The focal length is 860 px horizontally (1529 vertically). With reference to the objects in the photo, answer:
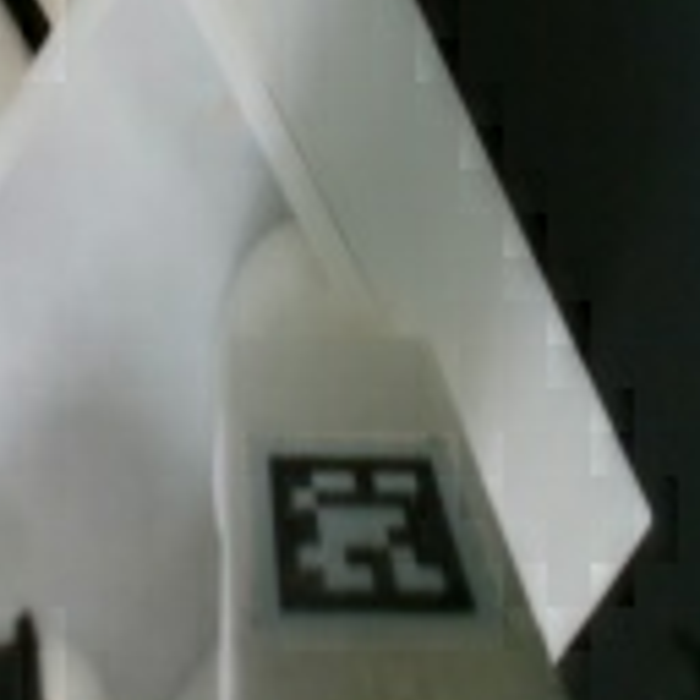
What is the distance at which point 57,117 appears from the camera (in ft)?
0.473

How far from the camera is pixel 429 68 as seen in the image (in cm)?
12.5

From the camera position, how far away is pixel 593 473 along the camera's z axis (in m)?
0.142

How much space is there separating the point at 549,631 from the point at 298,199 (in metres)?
0.058

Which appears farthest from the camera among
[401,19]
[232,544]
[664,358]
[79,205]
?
[664,358]

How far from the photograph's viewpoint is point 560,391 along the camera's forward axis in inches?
5.44

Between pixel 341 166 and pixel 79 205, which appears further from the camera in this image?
pixel 79 205

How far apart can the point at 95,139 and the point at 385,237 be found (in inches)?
2.09

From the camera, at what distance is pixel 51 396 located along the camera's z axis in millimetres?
154

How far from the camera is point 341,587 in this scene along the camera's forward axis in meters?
0.091

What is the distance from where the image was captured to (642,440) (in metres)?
0.176

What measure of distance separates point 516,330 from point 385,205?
24 mm

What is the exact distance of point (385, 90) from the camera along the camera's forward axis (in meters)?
0.125

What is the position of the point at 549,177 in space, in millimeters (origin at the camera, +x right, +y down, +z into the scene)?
(37, -18, 162)

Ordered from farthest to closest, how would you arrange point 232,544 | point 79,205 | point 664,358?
point 664,358, point 79,205, point 232,544

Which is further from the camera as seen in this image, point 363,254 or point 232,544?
point 363,254

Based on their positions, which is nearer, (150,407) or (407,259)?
(407,259)

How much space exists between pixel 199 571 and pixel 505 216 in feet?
0.233

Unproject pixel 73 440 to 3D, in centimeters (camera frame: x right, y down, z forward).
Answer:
(-5.0, 0.9, 15.6)

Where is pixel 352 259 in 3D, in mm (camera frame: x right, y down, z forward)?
(0, -8, 130)

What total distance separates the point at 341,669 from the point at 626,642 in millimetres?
118

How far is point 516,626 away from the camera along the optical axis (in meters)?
0.089

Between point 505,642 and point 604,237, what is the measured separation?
9.0 cm
